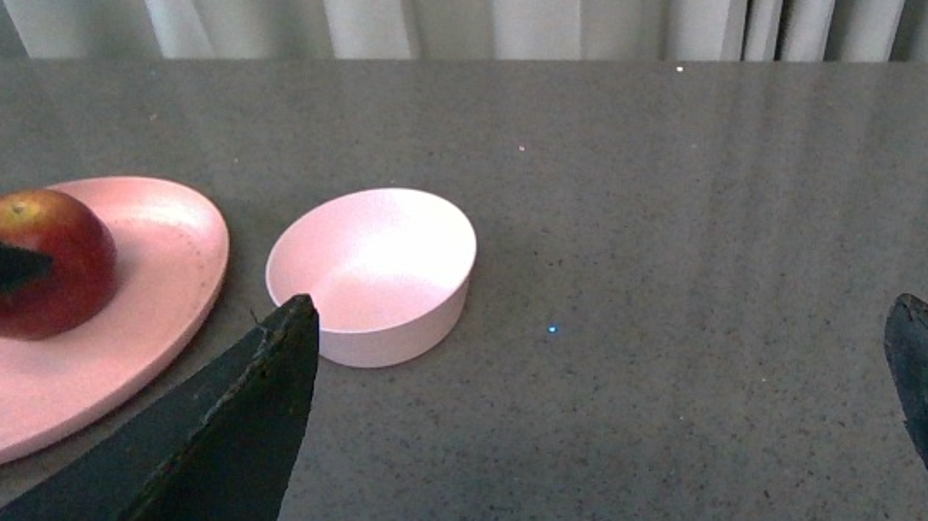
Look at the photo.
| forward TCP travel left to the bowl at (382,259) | 28.5 cm. |
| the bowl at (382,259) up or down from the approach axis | Down. |
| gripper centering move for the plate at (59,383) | Left 27.4 cm and down 22.2 cm. |
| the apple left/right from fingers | Left 28.7 cm. |
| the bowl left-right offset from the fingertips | Left 11.7 cm. |
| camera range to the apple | 38.4 cm. |
